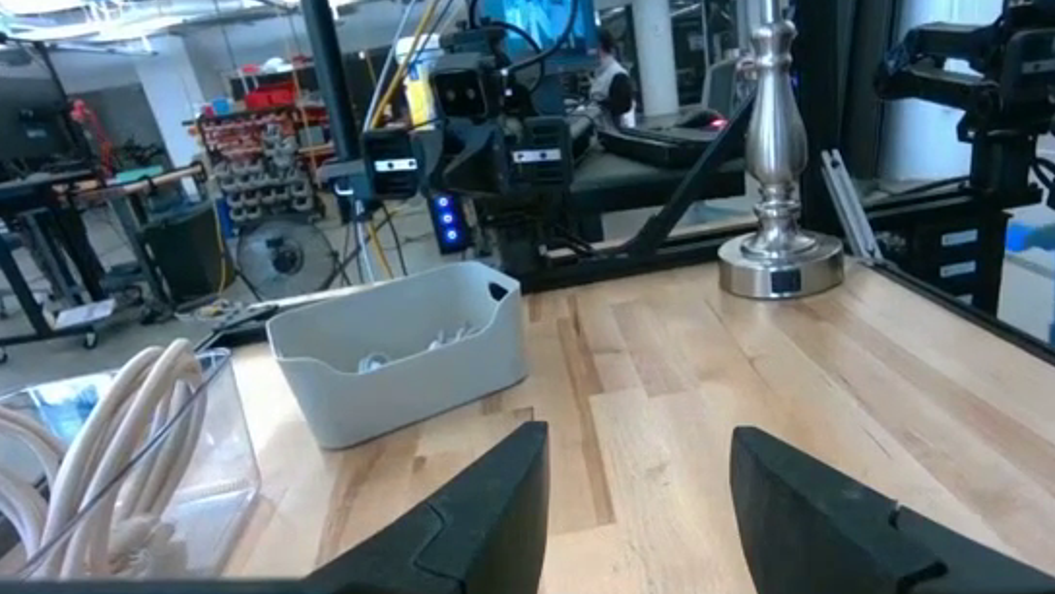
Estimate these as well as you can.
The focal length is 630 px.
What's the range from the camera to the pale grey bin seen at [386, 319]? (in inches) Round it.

About 19 in from the camera.

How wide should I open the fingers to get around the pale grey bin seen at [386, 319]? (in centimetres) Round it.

I'd say 15 cm.

